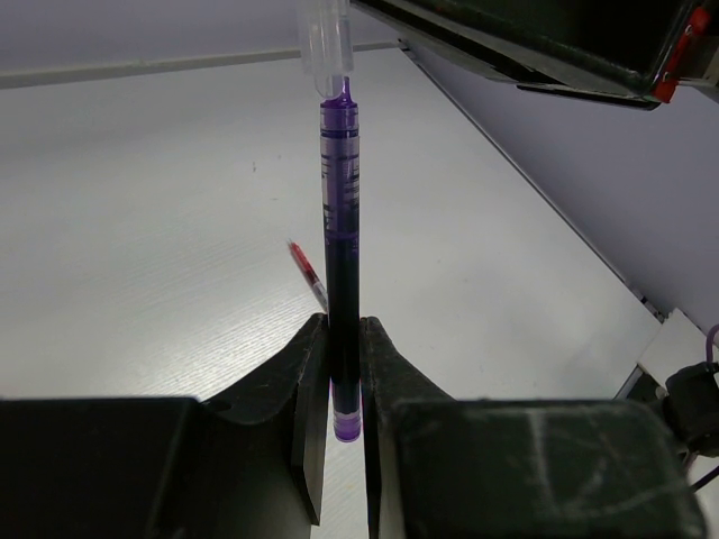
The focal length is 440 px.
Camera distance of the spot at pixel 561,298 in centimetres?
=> Roughly 64.7 cm
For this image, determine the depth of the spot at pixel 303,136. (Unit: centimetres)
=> Roughly 62.4 cm
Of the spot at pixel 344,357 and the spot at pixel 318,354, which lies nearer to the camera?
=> The spot at pixel 318,354
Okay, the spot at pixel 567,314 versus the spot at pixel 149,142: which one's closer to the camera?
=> The spot at pixel 149,142
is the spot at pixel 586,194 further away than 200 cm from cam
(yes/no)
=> No
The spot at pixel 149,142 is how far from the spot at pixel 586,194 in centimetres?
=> Roughly 70.3 cm
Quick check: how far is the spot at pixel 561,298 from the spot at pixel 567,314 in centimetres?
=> Roughly 2.8 cm
